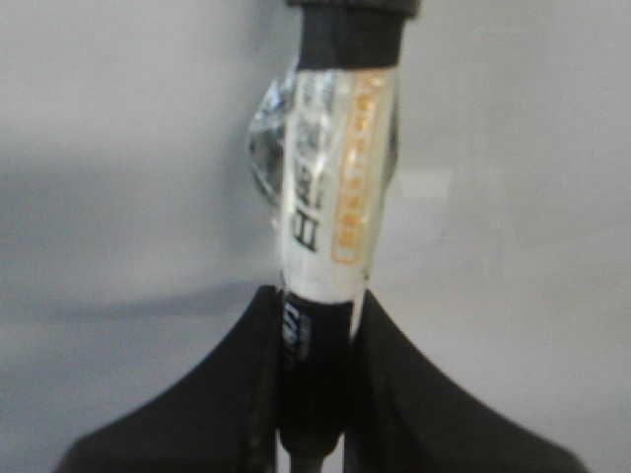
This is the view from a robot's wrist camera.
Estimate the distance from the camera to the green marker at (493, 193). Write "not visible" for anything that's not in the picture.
not visible
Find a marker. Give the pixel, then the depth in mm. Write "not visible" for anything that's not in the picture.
(330, 188), 86 mm
